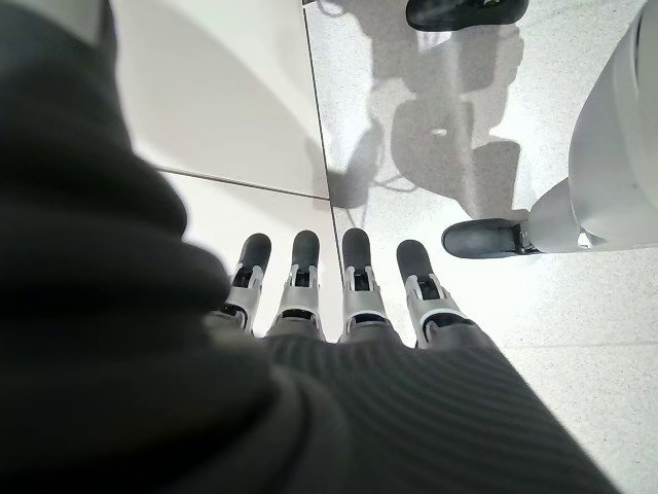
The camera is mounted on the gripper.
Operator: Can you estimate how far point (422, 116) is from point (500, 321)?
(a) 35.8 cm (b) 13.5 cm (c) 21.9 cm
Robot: (a) 35.8 cm
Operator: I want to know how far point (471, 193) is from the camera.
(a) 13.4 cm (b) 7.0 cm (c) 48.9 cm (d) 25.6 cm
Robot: (c) 48.9 cm
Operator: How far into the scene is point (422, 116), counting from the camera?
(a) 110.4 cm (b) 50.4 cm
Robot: (b) 50.4 cm
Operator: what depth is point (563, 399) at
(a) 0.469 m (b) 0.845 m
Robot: (a) 0.469 m
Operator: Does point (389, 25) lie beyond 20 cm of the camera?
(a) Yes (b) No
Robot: (a) Yes
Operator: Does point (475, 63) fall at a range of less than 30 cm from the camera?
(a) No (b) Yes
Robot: (a) No
